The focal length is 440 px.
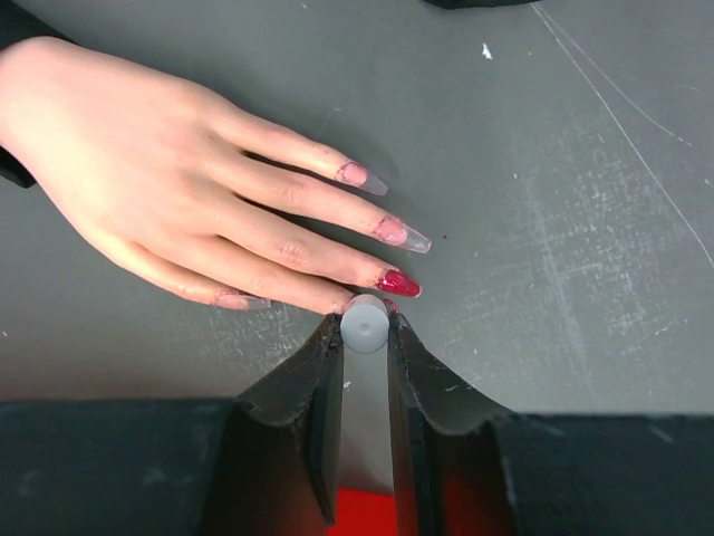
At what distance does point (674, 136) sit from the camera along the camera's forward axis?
176 millimetres

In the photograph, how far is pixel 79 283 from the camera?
218 mm

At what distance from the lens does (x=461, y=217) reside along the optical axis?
0.627ft

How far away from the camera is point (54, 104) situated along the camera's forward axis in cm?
15.9

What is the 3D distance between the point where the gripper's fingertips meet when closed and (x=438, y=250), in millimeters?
63

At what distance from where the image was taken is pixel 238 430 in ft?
0.11

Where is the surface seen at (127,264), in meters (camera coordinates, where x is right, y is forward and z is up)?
(-0.101, 0.186, 0.002)

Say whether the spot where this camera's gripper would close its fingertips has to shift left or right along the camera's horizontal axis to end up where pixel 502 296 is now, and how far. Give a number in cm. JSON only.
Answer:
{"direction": "right", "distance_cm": 6.2}

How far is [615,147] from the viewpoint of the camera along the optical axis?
0.587ft

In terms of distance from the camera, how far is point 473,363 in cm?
20.4

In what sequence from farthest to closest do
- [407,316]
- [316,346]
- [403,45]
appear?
[407,316] → [403,45] → [316,346]

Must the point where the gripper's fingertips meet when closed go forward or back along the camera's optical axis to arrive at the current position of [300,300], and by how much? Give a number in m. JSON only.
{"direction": "forward", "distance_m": 0.036}

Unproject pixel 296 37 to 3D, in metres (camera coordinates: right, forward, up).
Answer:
(-0.028, 0.183, 0.098)

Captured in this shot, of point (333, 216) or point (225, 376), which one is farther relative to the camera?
point (225, 376)

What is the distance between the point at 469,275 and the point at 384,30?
110 mm

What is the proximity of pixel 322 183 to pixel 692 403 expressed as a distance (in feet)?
0.63

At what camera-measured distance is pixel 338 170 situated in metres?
0.17

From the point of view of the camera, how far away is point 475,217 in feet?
0.62

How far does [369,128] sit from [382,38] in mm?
37

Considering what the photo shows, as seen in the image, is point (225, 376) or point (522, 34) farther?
point (225, 376)

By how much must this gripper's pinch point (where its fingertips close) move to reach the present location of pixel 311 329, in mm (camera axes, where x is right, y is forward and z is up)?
(-25, 60, -10)

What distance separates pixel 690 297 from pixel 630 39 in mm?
111

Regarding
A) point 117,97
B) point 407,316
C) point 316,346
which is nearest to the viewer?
point 316,346

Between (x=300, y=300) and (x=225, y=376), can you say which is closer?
(x=300, y=300)

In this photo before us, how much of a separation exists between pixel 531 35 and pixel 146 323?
0.22 m

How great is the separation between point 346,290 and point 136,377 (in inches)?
4.90

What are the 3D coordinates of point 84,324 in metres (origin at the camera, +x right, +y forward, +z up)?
(-0.143, 0.222, -0.029)
